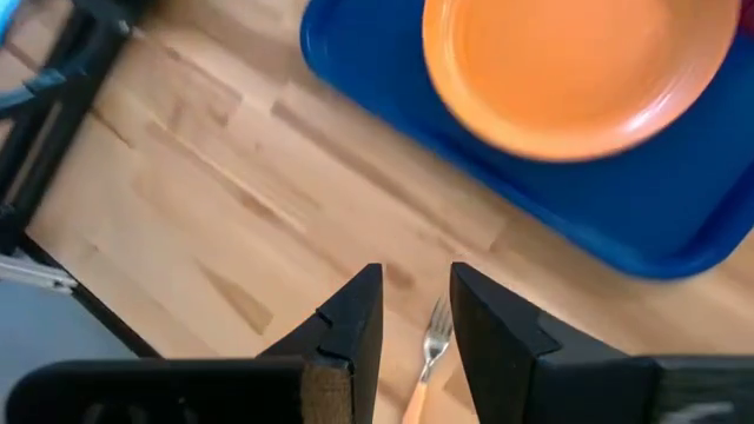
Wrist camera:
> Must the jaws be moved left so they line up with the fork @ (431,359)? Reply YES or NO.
NO.
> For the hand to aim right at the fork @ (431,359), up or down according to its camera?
down
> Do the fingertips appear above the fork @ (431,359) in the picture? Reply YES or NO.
YES.
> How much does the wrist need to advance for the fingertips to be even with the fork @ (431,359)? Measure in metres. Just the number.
0.215
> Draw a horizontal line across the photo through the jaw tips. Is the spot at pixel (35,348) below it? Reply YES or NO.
YES.
